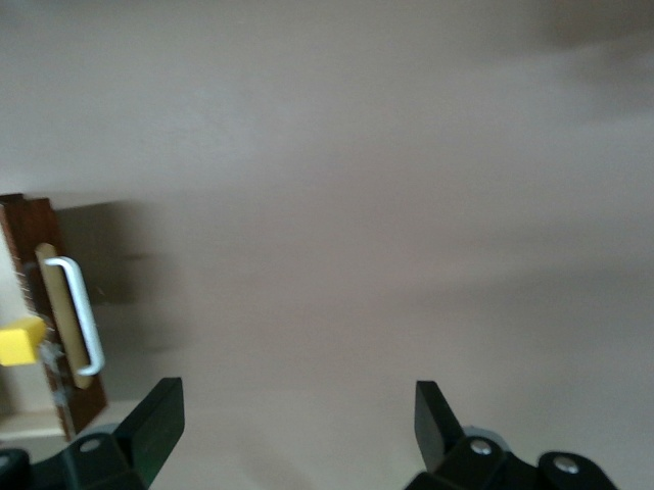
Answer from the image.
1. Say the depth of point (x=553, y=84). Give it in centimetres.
53.5
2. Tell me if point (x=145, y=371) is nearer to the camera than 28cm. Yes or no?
no
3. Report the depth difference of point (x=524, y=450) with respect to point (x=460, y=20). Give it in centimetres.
13.8
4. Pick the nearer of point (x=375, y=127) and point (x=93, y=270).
point (x=375, y=127)
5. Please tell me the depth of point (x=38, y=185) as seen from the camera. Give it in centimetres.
64.4
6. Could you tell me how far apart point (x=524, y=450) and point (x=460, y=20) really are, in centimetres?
68.5
